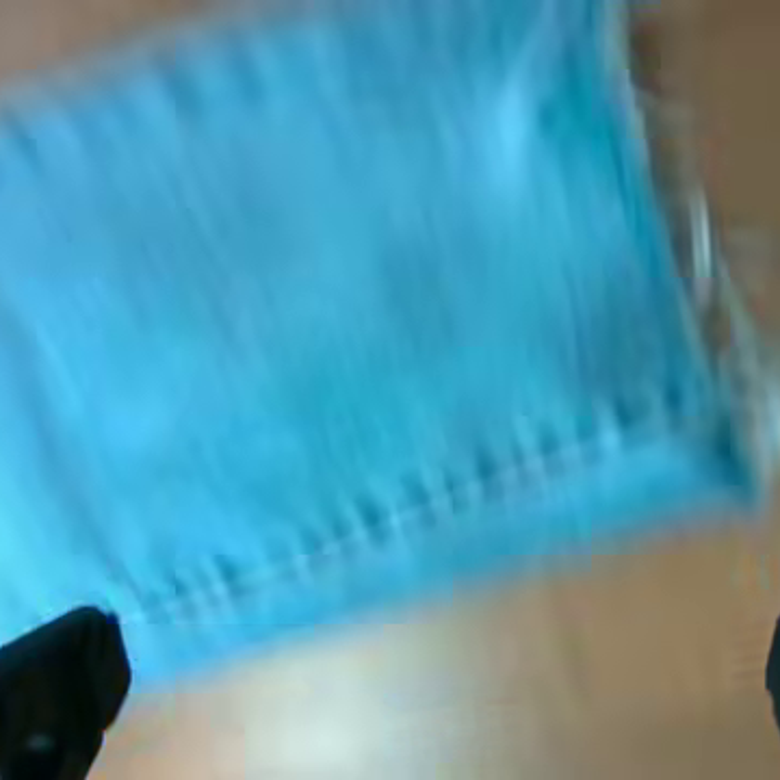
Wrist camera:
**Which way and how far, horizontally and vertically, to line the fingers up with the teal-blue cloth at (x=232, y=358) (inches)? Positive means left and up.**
(+2.1, +0.2)

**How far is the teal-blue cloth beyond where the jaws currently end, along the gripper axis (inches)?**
3.5

